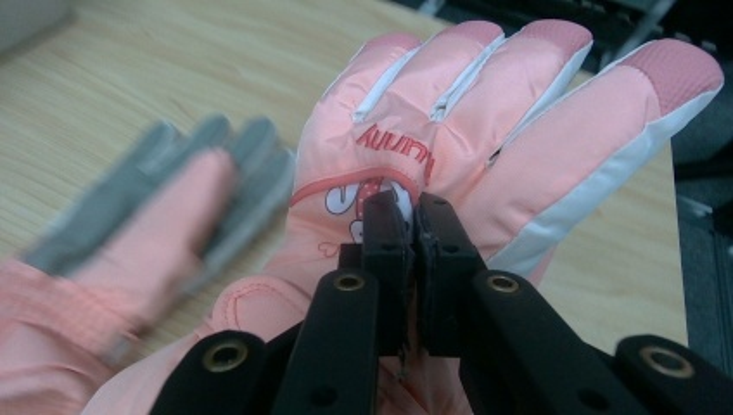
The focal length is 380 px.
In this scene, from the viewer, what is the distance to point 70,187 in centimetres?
25.0

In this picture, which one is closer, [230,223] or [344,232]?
[344,232]

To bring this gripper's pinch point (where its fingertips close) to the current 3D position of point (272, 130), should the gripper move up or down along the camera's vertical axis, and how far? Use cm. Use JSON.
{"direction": "up", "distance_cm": 5.9}

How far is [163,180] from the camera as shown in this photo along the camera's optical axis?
0.758 ft

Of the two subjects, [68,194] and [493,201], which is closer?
[493,201]

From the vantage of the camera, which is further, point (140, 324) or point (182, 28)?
point (182, 28)

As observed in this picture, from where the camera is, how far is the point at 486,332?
0.06 metres

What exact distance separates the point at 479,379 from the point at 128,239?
0.18 m

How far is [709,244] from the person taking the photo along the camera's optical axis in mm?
1057

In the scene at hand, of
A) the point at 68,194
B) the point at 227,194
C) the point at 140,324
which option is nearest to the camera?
the point at 140,324

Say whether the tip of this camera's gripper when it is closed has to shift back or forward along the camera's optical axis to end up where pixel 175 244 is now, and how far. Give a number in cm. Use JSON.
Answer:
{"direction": "forward", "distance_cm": 7.6}

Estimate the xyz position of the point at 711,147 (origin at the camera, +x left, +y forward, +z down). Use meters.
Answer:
(-1.204, 1.300, -0.206)

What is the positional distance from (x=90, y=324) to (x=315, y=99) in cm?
22.8

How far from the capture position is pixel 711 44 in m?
1.63

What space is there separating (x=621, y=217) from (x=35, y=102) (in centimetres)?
46.4

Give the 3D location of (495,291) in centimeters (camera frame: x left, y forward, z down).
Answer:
(-2.3, 6.8, 1.5)

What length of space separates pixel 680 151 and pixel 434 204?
5.197ft

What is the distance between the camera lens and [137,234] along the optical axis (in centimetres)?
18.7

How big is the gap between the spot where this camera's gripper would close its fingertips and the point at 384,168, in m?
0.02

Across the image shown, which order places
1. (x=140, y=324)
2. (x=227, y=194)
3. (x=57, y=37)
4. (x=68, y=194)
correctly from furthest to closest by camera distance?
(x=57, y=37) → (x=68, y=194) → (x=227, y=194) → (x=140, y=324)

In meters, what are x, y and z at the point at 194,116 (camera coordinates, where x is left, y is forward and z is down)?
(0.136, 0.297, -0.072)

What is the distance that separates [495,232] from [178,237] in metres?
0.15

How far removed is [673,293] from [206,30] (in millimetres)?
447

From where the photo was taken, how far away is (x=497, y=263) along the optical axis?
114 mm

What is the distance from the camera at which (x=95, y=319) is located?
176 mm

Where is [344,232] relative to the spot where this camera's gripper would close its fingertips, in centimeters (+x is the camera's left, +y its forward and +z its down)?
(1.6, 1.8, 0.2)

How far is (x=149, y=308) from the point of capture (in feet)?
0.60
